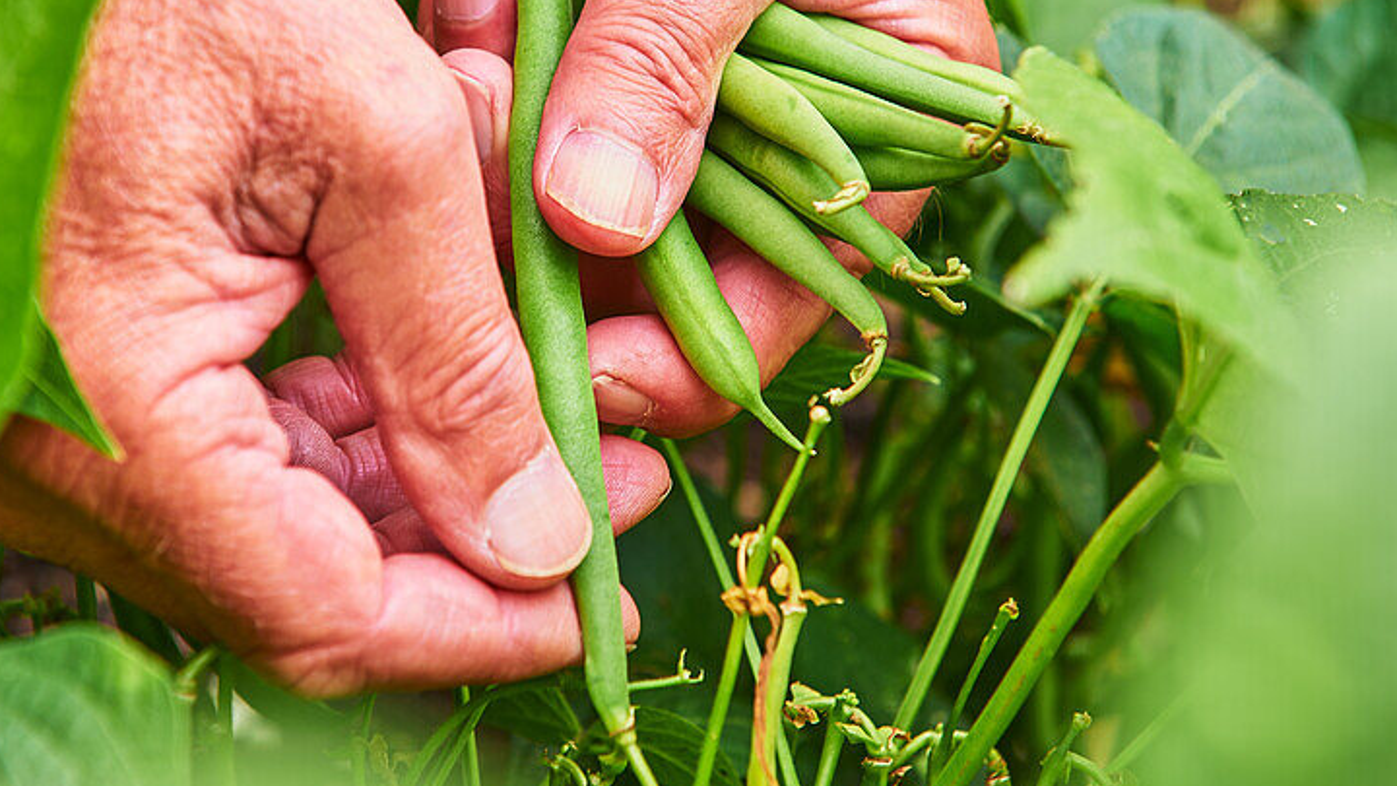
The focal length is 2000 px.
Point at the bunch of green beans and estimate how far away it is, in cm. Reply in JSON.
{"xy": [769, 142], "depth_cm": 34.7}
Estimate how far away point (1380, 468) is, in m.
0.189
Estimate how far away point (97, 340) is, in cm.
28.2
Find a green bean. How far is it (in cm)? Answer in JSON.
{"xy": [561, 313], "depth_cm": 32.7}
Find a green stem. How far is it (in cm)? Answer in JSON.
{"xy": [996, 499], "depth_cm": 29.8}
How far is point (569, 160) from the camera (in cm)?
32.4
